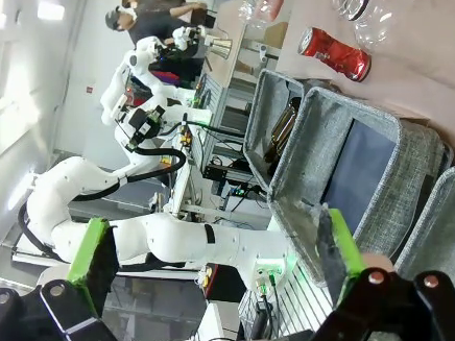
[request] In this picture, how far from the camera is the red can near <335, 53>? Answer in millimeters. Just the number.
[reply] 606
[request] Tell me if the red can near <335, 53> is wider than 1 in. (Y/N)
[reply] Y
